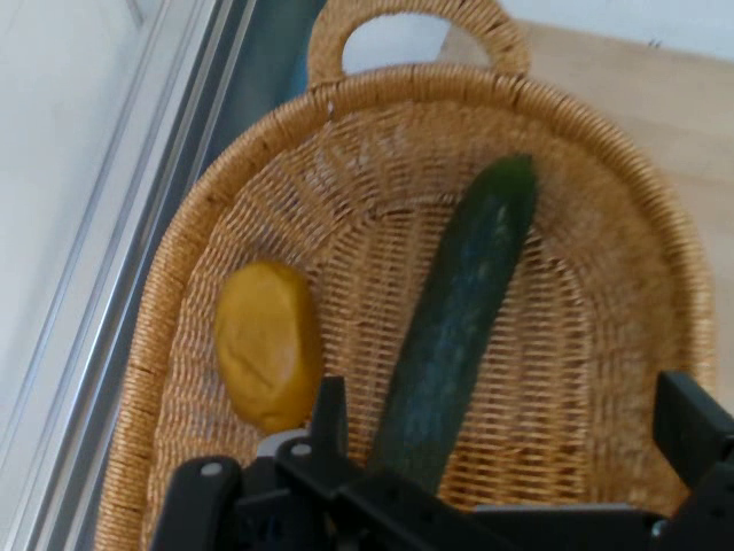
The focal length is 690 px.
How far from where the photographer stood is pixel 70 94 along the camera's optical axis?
1.689 feet

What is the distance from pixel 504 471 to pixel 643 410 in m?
0.074

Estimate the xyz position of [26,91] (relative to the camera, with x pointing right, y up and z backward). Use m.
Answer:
(-0.233, 0.126, -0.479)

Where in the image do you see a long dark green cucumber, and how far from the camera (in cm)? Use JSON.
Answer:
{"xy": [459, 311], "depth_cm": 33.5}

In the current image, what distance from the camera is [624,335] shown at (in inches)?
13.08

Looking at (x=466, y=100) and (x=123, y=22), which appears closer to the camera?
(x=466, y=100)

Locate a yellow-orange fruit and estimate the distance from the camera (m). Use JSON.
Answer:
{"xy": [266, 346], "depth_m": 0.347}

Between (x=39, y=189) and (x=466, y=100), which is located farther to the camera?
(x=39, y=189)

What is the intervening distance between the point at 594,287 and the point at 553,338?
0.108 feet

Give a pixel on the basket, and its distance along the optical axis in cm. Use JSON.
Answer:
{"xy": [345, 207], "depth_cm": 40.6}

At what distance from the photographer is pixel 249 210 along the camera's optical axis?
391mm

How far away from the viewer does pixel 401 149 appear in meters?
0.385

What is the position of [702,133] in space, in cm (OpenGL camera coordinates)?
(17.5, 7.4, -36.6)

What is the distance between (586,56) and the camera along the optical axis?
1.308 feet

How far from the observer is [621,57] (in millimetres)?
392

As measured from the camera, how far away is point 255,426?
1.187 ft

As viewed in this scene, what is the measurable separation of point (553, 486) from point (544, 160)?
0.532 feet

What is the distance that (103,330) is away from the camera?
1.559 feet

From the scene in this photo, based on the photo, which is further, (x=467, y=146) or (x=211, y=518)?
(x=467, y=146)

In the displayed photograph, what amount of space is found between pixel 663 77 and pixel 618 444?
200mm
